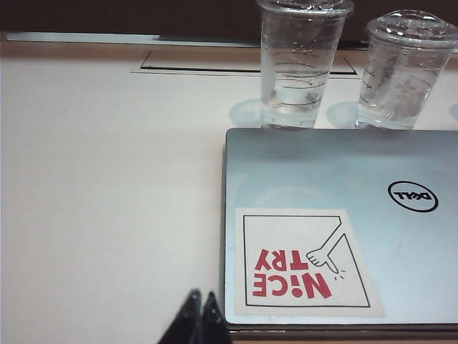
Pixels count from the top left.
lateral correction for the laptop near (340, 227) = right
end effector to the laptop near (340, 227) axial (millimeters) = 135
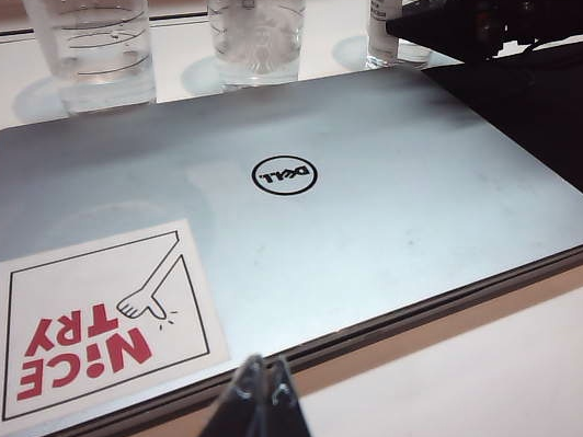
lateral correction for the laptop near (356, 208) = right
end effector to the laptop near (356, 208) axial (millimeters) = 175
